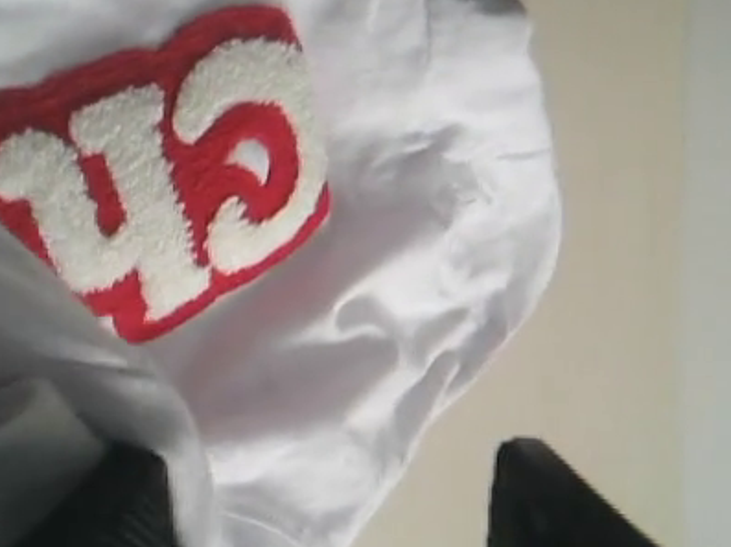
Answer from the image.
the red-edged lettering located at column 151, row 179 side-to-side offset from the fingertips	Left: 49 millimetres
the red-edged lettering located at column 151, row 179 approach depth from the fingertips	142 millimetres
